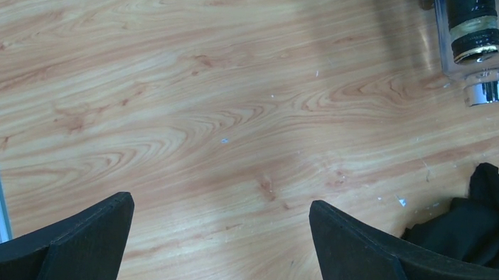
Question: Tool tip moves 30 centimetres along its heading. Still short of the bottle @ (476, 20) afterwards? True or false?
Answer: False.

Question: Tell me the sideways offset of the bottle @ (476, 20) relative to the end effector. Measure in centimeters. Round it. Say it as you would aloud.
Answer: Right: nineteen centimetres.

